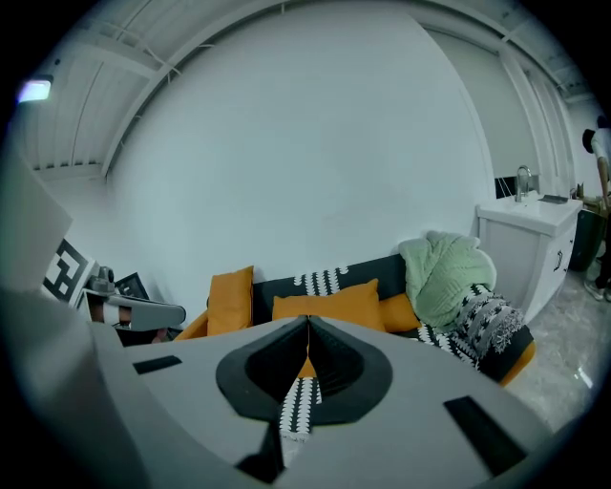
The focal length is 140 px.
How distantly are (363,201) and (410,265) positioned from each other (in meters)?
0.39

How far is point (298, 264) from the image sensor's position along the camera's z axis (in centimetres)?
82.8

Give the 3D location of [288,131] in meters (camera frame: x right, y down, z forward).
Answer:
(-0.100, -0.599, 0.643)

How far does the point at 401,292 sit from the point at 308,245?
0.56 meters

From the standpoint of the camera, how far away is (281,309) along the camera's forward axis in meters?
0.66

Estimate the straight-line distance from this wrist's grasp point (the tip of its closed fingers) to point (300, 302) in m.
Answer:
0.60

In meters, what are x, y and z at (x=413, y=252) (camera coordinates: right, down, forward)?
(0.527, 0.038, 0.624)

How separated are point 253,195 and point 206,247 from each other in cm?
53.1

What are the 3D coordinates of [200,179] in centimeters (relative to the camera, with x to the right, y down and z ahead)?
(-70.5, -43.6, 77.9)

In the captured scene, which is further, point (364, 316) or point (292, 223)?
point (292, 223)

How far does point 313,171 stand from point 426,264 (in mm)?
725

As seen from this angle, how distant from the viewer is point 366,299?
54.5 cm

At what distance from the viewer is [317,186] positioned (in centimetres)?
70.3

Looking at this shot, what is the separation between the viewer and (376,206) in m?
0.68

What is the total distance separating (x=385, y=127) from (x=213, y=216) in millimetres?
1124

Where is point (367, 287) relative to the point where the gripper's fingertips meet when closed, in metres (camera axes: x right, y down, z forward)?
(0.265, 0.130, 0.484)

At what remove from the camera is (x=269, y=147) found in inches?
26.73

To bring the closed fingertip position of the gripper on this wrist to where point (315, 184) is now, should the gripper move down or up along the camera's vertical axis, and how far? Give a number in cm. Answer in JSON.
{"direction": "up", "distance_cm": 35.9}

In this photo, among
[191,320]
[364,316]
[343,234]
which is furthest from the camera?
[191,320]

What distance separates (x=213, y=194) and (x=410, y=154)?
1.16 metres

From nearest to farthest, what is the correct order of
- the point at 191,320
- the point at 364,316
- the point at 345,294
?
the point at 364,316 → the point at 345,294 → the point at 191,320

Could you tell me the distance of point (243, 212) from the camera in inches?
31.35

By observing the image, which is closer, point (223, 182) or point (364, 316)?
point (364, 316)

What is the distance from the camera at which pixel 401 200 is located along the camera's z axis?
649 mm

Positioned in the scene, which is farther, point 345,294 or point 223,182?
point 223,182

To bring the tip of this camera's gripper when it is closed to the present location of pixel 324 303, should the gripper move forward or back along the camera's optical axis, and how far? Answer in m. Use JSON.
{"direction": "forward", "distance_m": 0.504}

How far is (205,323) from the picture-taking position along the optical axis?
0.86 metres
